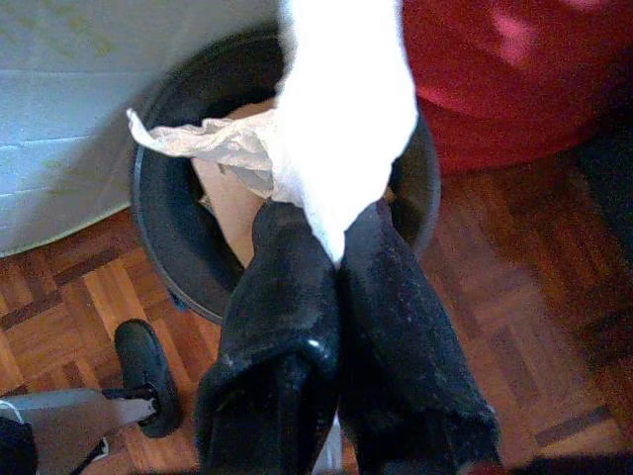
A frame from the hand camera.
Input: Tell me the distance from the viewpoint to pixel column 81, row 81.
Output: 350 mm, roughly.
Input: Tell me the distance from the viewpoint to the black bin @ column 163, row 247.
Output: 406 mm, roughly.
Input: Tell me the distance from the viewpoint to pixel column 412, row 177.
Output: 394 mm, roughly.
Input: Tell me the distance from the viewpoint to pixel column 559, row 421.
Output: 633 mm, roughly.
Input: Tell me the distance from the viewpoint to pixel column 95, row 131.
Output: 427 mm, roughly.
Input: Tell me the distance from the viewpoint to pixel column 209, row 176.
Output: 465 mm, roughly.
